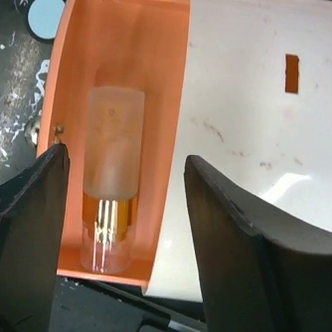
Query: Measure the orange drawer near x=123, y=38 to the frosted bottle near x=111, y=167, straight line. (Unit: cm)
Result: 8.2 cm
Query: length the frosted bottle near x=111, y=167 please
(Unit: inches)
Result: 4.7 in
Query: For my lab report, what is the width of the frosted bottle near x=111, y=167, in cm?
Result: 3.5 cm
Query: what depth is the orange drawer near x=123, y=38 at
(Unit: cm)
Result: 25.0 cm
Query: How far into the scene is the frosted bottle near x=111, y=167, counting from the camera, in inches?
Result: 9.3 in
